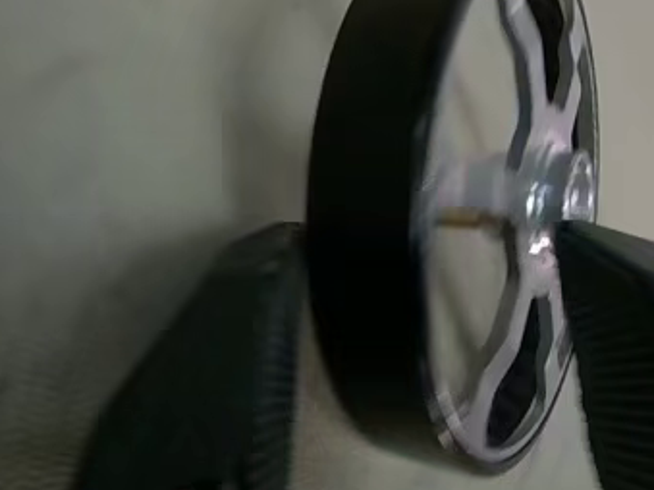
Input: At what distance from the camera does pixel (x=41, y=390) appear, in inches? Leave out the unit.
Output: 3
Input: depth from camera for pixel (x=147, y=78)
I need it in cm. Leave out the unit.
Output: 10
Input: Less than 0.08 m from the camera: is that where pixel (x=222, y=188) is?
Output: no
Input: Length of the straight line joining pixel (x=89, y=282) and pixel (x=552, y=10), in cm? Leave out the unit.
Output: 9
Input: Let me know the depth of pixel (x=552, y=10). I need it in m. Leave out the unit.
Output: 0.12
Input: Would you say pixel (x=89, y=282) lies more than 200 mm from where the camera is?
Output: no
